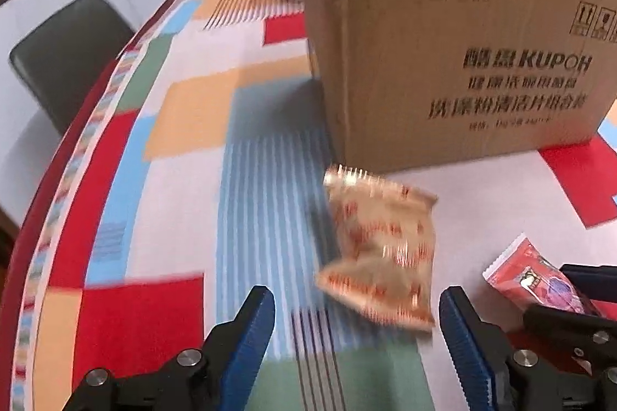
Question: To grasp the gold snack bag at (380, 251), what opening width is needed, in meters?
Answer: 0.048 m

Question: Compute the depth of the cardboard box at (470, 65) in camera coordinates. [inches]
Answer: 6.4 in

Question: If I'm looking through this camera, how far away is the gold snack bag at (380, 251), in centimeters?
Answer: 15.0 cm

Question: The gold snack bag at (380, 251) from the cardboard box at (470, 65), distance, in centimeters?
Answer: 10.9 cm

